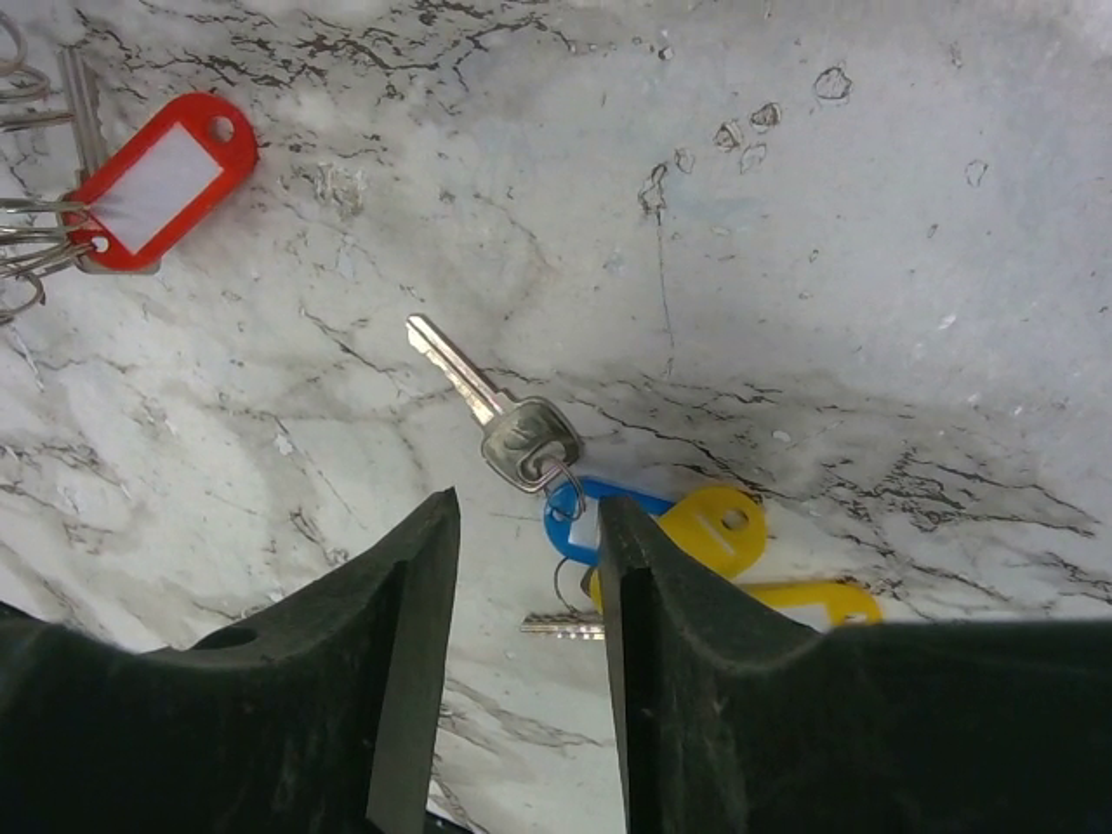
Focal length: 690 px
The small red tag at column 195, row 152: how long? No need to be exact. 5 centimetres.
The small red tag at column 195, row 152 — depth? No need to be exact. 16 centimetres.
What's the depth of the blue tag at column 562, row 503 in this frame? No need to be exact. 17 centimetres.
